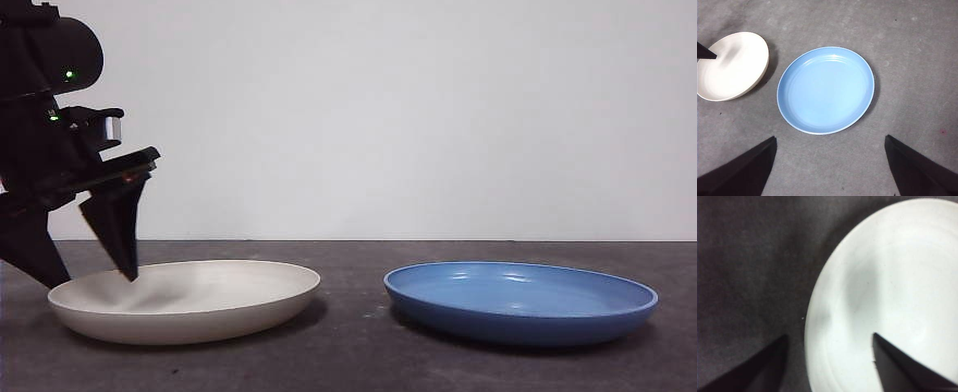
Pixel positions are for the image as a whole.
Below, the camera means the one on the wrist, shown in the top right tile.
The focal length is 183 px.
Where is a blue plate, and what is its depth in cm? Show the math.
Location: (825, 90)
Edges: (777, 90), (874, 90)
Size in the image = 874 - 777 = 97 px
Physical size ≈ 19.7 cm
Distance from the camera = focal length * physical size / size in the image = 183 * 19.7 / 97 = 37.2 cm
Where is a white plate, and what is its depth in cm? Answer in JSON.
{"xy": [734, 67], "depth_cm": 45.3}
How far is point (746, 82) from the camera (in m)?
0.434
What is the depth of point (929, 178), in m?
0.076
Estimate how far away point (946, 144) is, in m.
0.305
